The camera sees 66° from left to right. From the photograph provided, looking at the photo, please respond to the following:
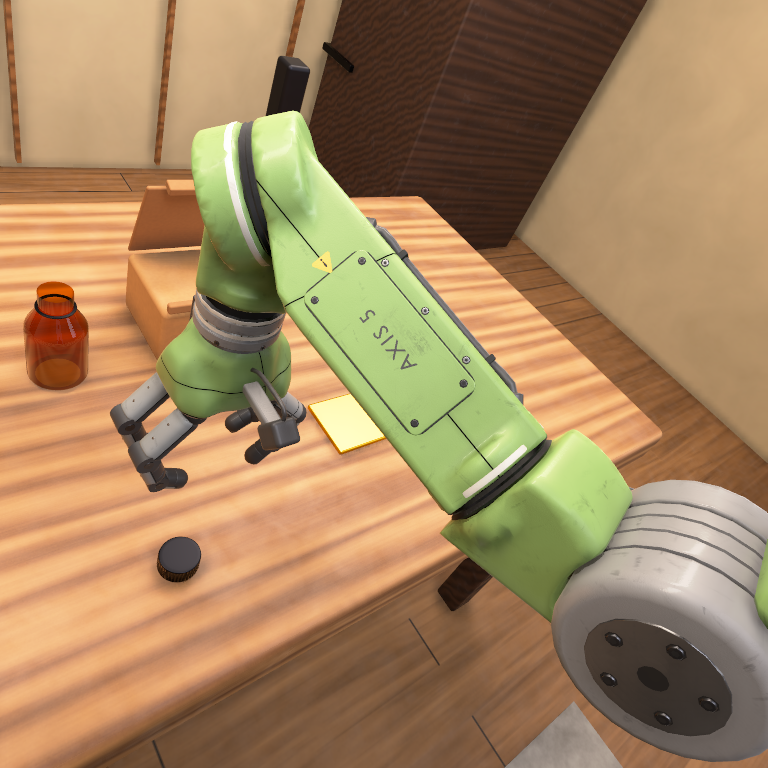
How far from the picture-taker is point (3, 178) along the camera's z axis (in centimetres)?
214.6

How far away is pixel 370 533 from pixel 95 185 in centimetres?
216.5

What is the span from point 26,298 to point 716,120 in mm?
2709

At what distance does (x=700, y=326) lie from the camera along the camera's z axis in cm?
269.7

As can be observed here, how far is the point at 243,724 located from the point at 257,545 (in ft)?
2.526

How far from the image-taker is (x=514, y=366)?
3.541ft

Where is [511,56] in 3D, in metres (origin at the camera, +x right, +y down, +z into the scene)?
(0.478, -1.227, 2.205)

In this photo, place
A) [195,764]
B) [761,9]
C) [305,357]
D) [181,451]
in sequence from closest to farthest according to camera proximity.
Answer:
[181,451] → [305,357] → [195,764] → [761,9]

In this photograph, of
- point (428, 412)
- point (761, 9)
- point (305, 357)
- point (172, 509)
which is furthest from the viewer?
point (761, 9)

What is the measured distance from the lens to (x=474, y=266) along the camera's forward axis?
4.244 feet

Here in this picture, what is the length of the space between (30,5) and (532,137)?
195.1cm

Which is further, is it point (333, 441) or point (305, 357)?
point (305, 357)

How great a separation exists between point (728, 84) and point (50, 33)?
2.571 metres

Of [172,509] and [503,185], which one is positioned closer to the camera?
[172,509]

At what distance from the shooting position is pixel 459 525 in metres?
0.306

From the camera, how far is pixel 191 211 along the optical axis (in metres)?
0.766

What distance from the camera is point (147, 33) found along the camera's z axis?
2.145 metres

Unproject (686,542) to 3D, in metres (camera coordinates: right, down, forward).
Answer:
(0.132, 0.069, 0.256)

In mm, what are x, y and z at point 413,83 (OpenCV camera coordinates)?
(110, -1119, 2192)

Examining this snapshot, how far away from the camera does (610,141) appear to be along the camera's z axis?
2.834 meters

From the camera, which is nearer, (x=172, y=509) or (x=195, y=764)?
(x=172, y=509)

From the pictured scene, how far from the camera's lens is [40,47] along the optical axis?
6.534 ft

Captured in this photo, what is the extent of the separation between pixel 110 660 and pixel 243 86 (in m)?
2.505
